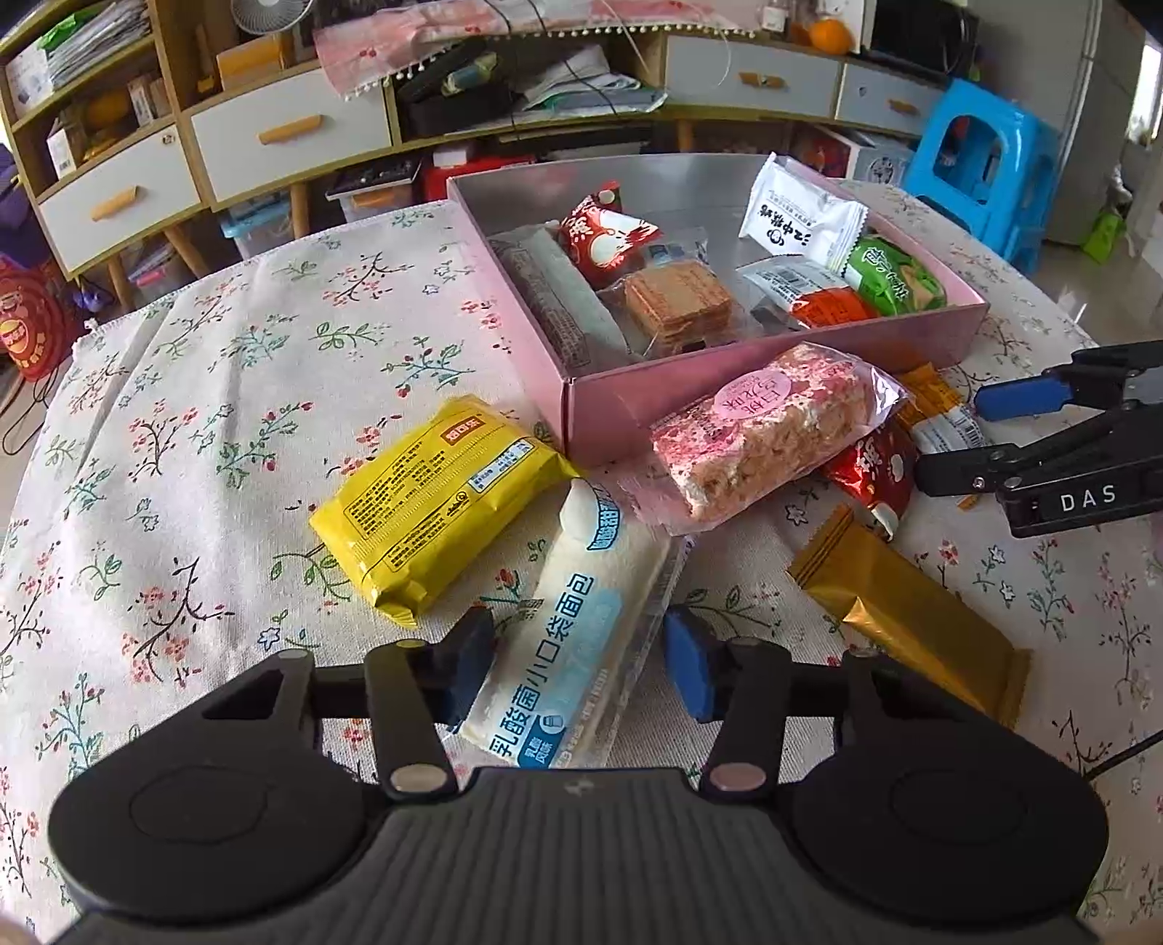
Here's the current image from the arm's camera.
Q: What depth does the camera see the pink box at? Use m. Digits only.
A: 0.138
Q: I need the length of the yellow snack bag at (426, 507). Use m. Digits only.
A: 0.058
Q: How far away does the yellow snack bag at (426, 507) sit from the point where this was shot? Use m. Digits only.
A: 0.128
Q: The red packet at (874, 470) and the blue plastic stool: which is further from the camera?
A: blue plastic stool
